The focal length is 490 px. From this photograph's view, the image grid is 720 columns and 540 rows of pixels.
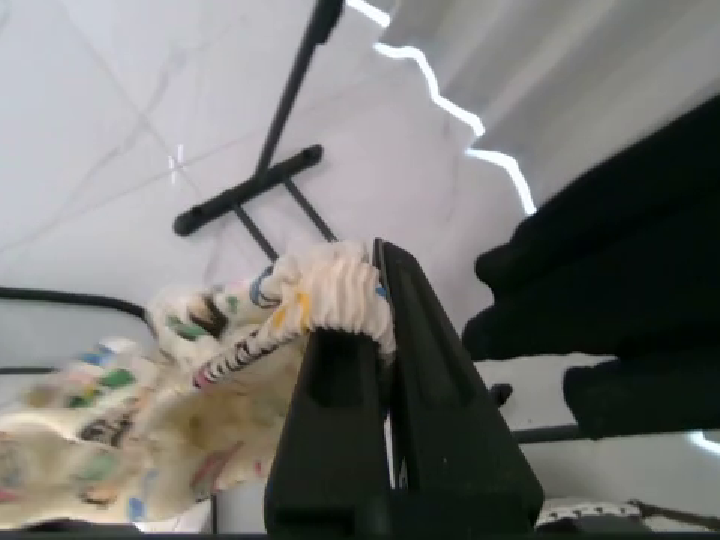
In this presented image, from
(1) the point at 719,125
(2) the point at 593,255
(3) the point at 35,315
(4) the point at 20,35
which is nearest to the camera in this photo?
(1) the point at 719,125

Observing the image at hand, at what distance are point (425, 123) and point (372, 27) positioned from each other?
13.06 inches

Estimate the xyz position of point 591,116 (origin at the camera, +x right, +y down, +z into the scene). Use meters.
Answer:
(0.558, -0.372, 1.197)

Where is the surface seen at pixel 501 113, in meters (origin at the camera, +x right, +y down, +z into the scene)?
(0.382, -0.426, 1.335)

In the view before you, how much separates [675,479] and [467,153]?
1.008 m

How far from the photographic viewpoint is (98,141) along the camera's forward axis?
98.2 centimetres

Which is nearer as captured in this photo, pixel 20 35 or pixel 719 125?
pixel 719 125

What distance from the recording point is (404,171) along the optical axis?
4.190 feet

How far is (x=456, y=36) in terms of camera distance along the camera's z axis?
131.8cm

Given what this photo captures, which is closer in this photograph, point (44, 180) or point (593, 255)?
point (593, 255)

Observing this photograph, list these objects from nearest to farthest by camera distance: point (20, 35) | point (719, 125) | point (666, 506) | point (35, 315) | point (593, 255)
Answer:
1. point (719, 125)
2. point (593, 255)
3. point (35, 315)
4. point (20, 35)
5. point (666, 506)

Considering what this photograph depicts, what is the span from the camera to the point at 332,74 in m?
1.292

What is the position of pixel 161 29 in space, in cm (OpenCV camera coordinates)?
(-48.0, -58.2, 113.0)

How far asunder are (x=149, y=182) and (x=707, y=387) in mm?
986

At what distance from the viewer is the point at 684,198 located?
47.6 centimetres

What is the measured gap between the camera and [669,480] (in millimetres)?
1263

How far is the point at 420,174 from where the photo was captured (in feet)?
4.257

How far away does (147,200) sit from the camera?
986 mm

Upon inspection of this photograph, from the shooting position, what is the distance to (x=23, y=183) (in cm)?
89.4

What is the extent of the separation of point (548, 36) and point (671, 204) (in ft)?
2.706

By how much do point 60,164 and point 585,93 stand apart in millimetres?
1183

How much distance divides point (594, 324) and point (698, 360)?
16.6cm

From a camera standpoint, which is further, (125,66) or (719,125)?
(125,66)
